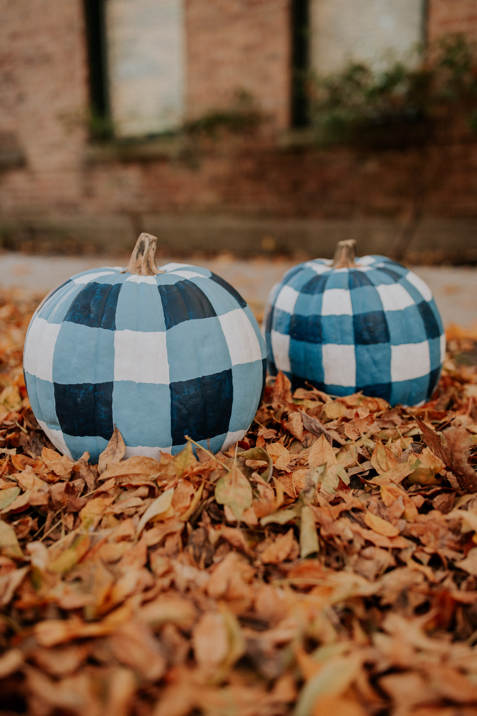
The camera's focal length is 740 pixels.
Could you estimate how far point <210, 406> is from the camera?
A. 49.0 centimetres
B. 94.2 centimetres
B
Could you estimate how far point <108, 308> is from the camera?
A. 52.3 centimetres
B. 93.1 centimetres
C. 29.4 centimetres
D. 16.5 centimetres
B
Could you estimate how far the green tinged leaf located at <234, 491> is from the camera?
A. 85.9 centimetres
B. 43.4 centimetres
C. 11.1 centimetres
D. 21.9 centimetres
A
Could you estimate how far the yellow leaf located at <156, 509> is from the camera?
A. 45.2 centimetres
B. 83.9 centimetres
B
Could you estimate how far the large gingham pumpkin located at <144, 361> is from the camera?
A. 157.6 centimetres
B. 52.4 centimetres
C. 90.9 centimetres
C
